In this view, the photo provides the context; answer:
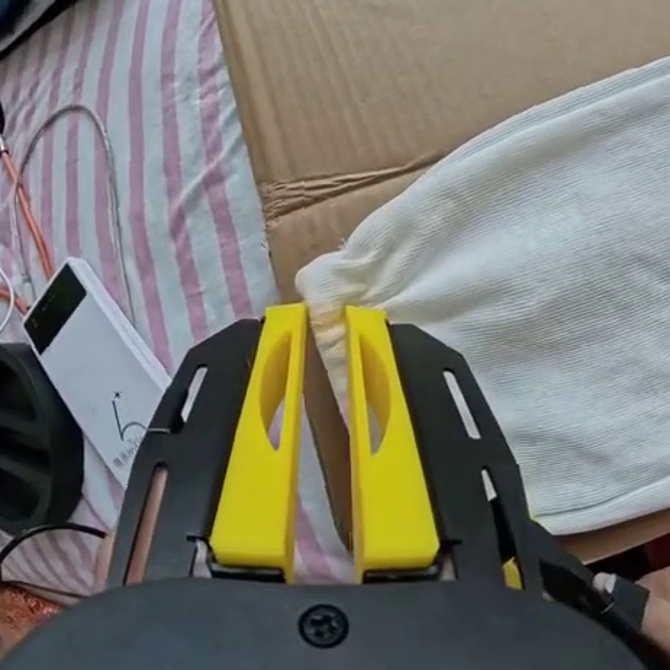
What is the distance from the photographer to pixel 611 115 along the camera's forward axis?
0.768ft

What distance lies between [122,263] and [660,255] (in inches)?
18.13

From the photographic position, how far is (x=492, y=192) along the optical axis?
256mm

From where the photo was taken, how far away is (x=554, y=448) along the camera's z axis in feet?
0.830

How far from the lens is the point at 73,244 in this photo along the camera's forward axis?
1.240ft

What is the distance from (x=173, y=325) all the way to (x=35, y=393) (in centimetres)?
16.4

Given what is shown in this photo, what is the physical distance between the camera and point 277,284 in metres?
0.309

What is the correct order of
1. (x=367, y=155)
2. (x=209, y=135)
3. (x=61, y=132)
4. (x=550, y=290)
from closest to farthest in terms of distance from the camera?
(x=550, y=290) → (x=367, y=155) → (x=209, y=135) → (x=61, y=132)

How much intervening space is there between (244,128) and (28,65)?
42.0cm

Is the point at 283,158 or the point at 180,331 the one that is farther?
the point at 180,331

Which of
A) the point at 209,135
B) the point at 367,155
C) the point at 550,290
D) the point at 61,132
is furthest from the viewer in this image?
the point at 61,132

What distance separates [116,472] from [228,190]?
0.277 m

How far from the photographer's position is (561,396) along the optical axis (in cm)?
25.2

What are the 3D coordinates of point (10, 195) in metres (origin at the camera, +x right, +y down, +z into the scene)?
(-0.411, -0.174, 0.398)

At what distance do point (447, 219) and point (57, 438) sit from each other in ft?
1.296

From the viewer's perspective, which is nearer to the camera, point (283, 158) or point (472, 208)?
point (472, 208)

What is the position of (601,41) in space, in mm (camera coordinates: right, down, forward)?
(222, -232, 238)

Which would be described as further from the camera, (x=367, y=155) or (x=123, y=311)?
(x=123, y=311)

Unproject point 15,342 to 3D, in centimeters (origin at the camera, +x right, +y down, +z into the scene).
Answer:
(-35.5, 1.3, 37.0)

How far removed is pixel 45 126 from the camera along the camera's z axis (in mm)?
387

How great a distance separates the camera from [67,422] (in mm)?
349

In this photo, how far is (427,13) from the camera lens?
0.272 metres

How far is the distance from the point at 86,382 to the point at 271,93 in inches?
12.32
